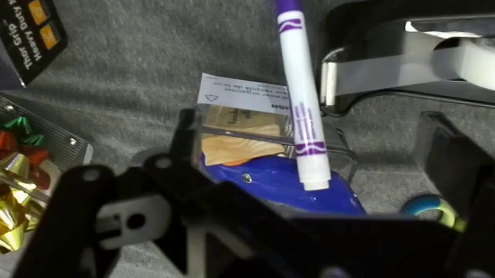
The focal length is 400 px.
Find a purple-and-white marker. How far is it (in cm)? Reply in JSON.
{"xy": [310, 141], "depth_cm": 22.3}
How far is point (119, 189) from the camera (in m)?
0.110
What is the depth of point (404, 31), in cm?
20.6
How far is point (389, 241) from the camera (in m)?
0.088
